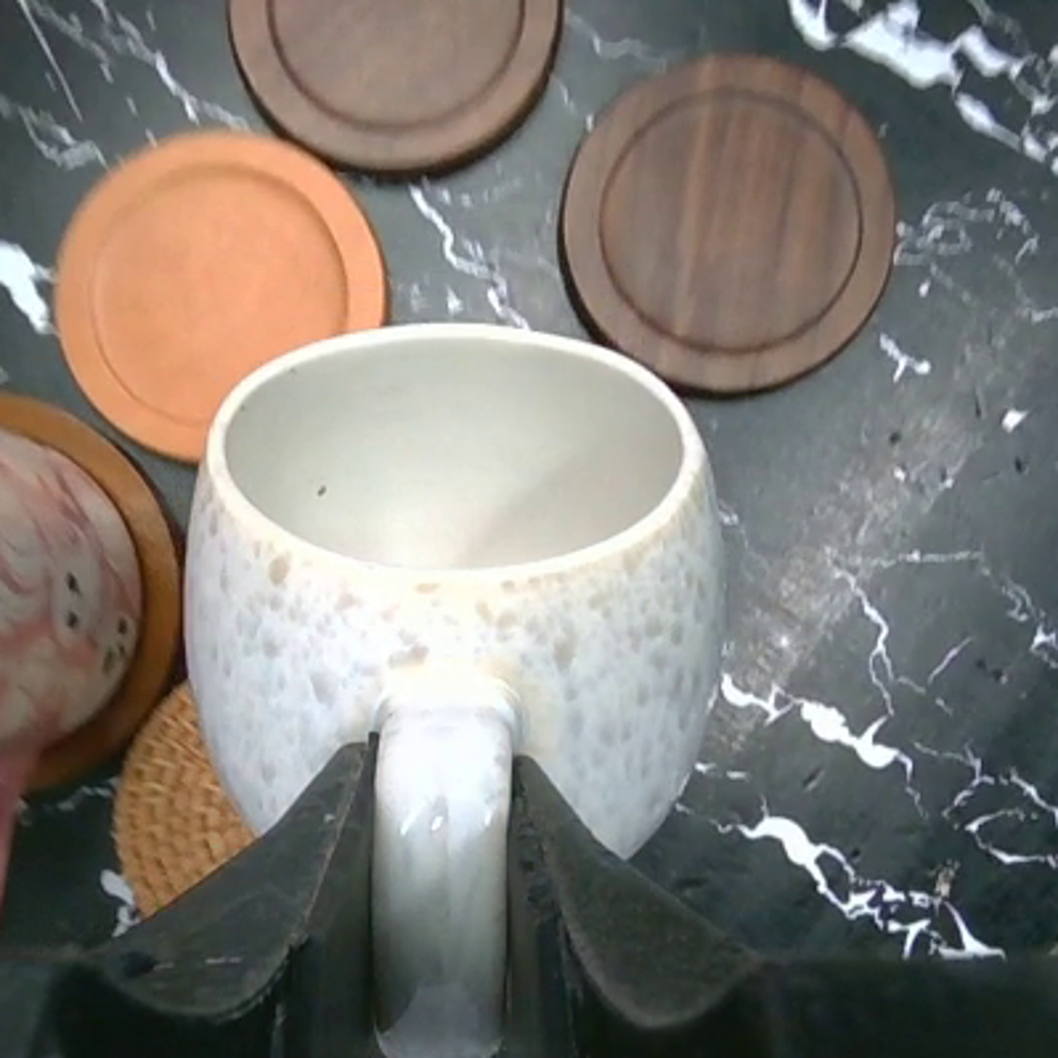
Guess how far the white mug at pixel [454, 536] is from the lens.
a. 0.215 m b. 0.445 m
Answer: a
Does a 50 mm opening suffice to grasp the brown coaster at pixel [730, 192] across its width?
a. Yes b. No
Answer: b
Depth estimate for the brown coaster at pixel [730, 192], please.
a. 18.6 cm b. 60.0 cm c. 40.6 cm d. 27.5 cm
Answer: d
